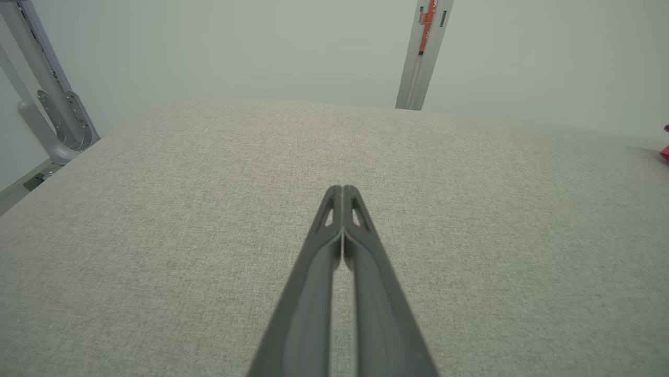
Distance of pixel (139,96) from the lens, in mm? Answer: Pixel (139,96) sits about 746 millimeters away.
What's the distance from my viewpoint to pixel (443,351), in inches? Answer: Roughly 6.1 inches from the viewpoint.
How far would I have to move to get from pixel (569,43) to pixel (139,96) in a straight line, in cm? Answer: Approximately 119.4 centimeters.
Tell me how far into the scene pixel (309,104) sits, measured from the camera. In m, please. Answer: Estimated at 0.433 meters.
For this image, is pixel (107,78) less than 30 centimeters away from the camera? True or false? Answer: false
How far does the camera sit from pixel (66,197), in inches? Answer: Looks like 9.2 inches.
